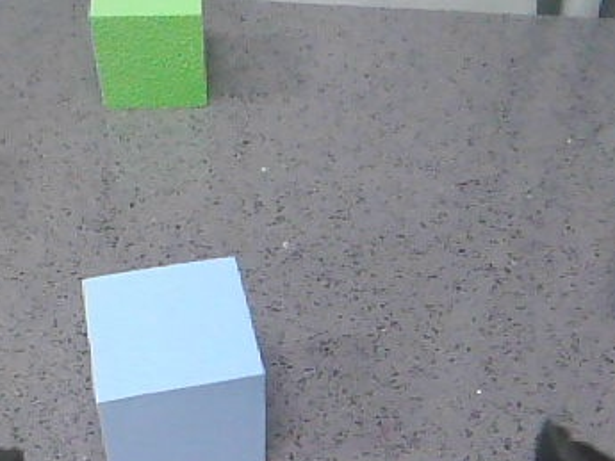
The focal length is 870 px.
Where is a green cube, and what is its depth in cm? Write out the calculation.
Location: (147, 9)
Edges: (94, 36), (202, 32)
Span in the image = √((202 - 94)² + (36 - 32)²) = 108 px
True span ≈ 5.9 cm
Distance = focal length × true span / span in the image = 870 × 5.9 / 108 = 47.5 cm
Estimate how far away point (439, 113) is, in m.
0.517
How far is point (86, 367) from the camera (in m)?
0.386
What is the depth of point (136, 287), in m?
0.335
